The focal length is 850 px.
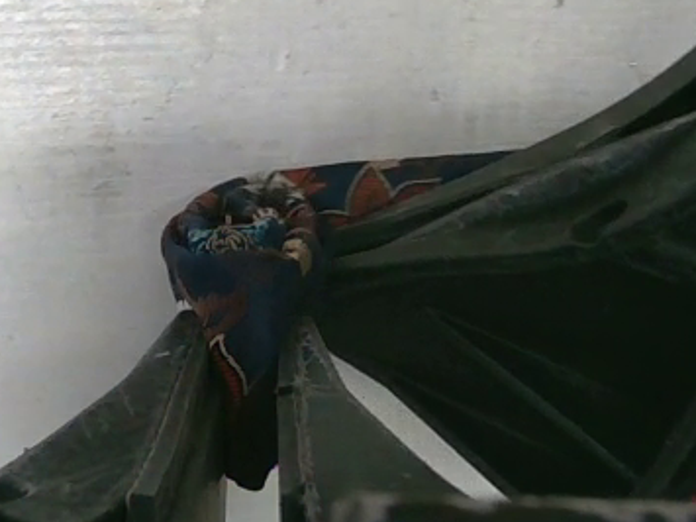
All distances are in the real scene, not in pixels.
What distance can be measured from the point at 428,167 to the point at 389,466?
101 mm

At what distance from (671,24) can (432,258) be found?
0.120m

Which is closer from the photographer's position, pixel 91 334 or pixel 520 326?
pixel 520 326

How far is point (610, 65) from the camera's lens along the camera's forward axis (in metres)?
0.219

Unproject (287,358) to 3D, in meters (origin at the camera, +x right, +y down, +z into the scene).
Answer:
(-0.009, 0.014, 0.119)

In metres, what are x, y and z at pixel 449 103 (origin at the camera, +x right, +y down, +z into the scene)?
(0.024, -0.038, 0.208)

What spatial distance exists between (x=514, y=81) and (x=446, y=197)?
6.3cm

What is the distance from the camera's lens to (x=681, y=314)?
127mm

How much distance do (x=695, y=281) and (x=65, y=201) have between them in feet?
0.421

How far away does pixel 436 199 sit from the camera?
165 millimetres

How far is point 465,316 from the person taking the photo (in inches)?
5.89

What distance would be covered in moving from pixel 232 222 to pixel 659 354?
0.227 feet

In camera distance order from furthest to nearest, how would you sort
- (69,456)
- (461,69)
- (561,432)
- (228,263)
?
(461,69) → (561,432) → (228,263) → (69,456)

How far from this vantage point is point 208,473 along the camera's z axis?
0.093 m

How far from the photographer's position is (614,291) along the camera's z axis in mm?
131

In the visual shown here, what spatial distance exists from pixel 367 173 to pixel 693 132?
0.067m

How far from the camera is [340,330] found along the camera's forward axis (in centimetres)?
16.6

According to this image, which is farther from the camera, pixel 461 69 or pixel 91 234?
pixel 461 69

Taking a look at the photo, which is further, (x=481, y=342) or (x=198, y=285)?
(x=481, y=342)

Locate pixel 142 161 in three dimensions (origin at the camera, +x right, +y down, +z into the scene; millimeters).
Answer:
(-47, -22, 188)

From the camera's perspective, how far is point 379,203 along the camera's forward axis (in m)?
0.170

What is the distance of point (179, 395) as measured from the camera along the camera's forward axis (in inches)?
4.02

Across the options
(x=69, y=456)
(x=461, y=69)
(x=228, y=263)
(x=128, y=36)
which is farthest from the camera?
(x=461, y=69)
